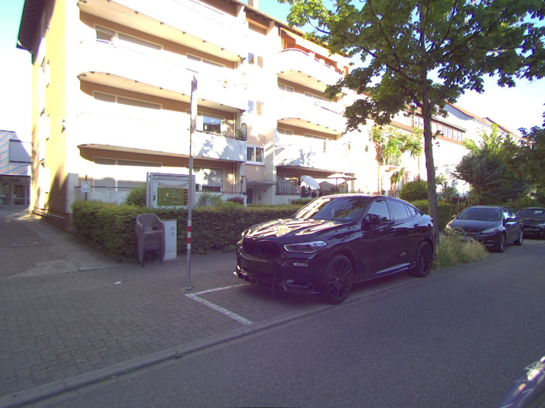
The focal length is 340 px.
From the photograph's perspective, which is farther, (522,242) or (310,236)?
(522,242)

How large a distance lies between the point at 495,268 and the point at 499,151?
21.1 metres

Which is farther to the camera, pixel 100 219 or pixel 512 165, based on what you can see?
pixel 512 165

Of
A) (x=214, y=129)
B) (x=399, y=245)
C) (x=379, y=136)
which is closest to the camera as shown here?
(x=399, y=245)

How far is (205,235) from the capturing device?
950 centimetres

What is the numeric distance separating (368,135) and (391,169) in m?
3.97

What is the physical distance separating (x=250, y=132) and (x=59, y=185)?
10223 millimetres

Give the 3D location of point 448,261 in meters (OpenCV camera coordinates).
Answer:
(4.33, 1.36, 8.43)

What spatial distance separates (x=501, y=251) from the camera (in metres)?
10.9

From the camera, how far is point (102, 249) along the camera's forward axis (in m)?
9.56

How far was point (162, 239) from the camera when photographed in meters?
7.98

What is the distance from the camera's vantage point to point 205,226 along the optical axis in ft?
30.9

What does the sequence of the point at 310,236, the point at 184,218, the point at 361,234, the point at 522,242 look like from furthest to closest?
1. the point at 522,242
2. the point at 184,218
3. the point at 361,234
4. the point at 310,236

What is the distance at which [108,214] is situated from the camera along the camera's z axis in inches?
349

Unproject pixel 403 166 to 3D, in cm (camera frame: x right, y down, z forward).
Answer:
(1139, -320, 2967)

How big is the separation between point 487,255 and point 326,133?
16.0 m

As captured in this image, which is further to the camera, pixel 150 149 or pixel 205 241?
pixel 150 149

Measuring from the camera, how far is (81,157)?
13.8 m

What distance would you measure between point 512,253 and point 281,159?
40.8 feet

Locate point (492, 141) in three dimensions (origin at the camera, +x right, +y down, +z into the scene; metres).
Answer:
(16.60, -4.55, 25.85)

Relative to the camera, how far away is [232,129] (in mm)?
18887

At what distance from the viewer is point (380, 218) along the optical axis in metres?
5.91

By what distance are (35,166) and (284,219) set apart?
21789 mm
